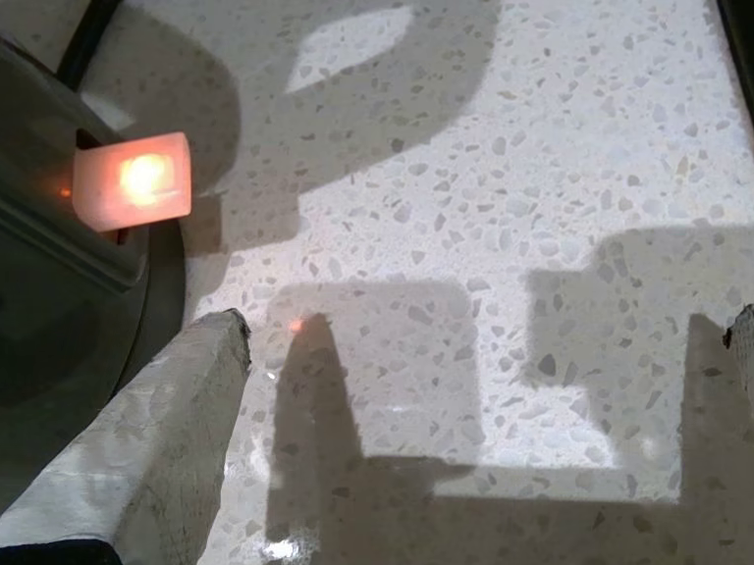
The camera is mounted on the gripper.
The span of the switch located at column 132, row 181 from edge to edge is 2.3 cm.
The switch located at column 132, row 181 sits 12.3 cm from the camera.
